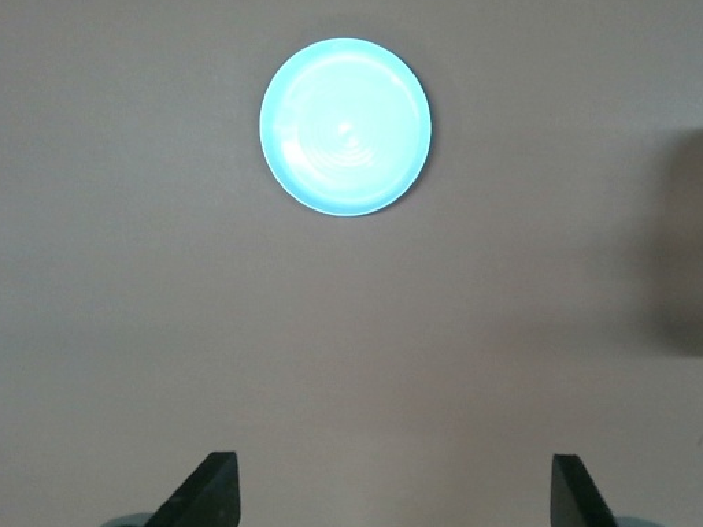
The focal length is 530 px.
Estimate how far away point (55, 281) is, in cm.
63.0
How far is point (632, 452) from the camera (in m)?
0.635
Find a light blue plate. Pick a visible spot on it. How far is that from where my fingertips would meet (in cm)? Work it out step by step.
Where the fingertips would meet: pixel (394, 484), depth: about 16.4 cm
Light blue plate: pixel (346, 126), depth: about 57.9 cm
Forward = object depth - fingertip depth = 57.9 - 16.4 = 41.5 cm
Right of the fingertips: about -7.9 cm
Down from the fingertips: about -23.4 cm
Total distance = sqrt(forward^2 + right^2 + down^2) = sqrt(41.5^2 + (-7.9)^2 + (-23.4)^2) = 48.3 cm
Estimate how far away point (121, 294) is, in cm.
62.9
